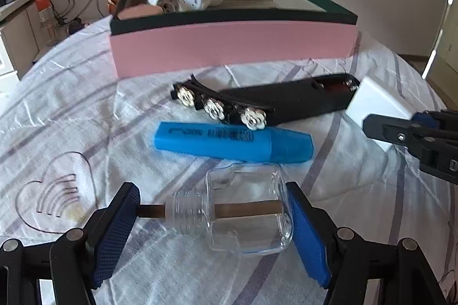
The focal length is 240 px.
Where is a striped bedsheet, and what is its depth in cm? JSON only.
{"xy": [174, 295], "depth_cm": 8.8}
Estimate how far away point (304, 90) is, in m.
0.188
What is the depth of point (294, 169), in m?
0.144
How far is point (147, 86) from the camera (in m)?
0.209
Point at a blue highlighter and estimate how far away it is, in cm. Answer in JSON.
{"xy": [233, 143], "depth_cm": 14.5}
